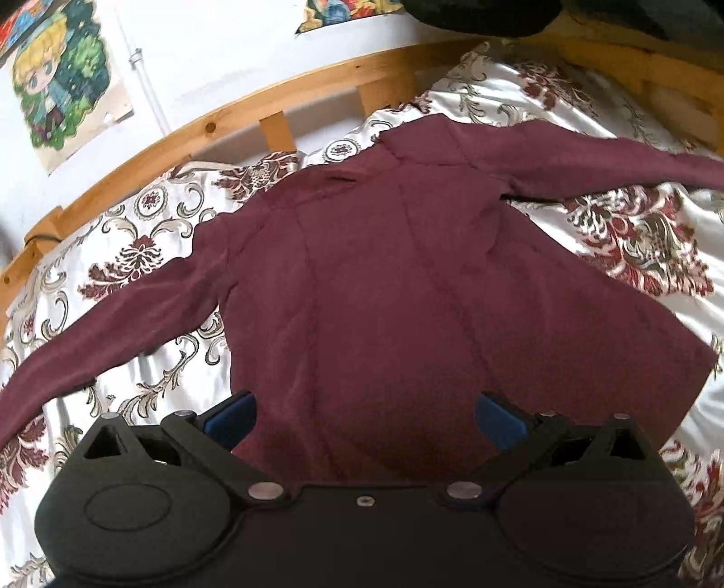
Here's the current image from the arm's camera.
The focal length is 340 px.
1. The maroon long-sleeved shirt near (371,280) — depth?
roughly 0.331 m
2. Please compare the floral bedspread near (632,235) and the wooden bed rail near (225,122) and say which is nearer to the camera.
the floral bedspread
3. Which is farther away in this picture, the point at (94,437) or the point at (324,319)?
the point at (324,319)
4. Give me the depth of the point at (499,302).
roughly 0.272 m
5. Quick one: depth of the point at (119,126)?
roughly 0.477 m
